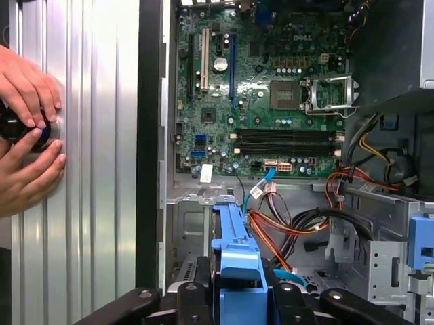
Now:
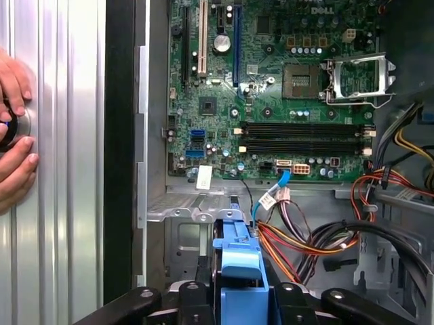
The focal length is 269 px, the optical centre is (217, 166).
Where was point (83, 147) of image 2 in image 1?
[104, 149]
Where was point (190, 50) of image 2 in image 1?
[194, 69]
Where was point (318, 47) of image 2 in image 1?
[298, 68]
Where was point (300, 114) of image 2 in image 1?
[284, 122]
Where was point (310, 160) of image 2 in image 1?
[292, 160]
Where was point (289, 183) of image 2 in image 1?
[275, 179]
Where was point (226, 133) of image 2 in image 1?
[223, 137]
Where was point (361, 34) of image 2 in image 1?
[333, 57]
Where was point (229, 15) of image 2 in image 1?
[226, 41]
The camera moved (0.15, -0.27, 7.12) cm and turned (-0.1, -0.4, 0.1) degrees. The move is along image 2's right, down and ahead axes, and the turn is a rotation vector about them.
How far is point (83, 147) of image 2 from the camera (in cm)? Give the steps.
Match in image 1: (104, 149)
Lens distortion: small
Without the rotation = (104, 149) rotated by (0.1, 0.4, -0.1) degrees = (106, 149)
Disparity in x = 106 - 83 = 23 px
Pixels from centre = 106 - 217 = -111 px
Depth = (focal length * move right - pixels from centre * move ahead) / disparity = (269 * 0.15 - (-111) * 7.12) / 23 = (40.35 - (-790.32)) / 23 = 830.67 / 23 = 36.1 cm
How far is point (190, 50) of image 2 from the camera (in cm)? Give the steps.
Match in image 1: (194, 69)
Lens distortion: small
Without the rotation = (194, 69) rotated by (0.1, 0.4, -0.1) degrees = (196, 69)
Disparity in y = 69 - 50 = 19 px
Pixels from centre = 69 - 166 = -97 px
Depth = (focal length * move down - pixels from centre * move ahead) / disparity = (269 * (-0.27) - (-97) * 7.12) / 19 = (-72.63 - (-690.64)) / 19 = 618.01 / 19 = 32.5 cm
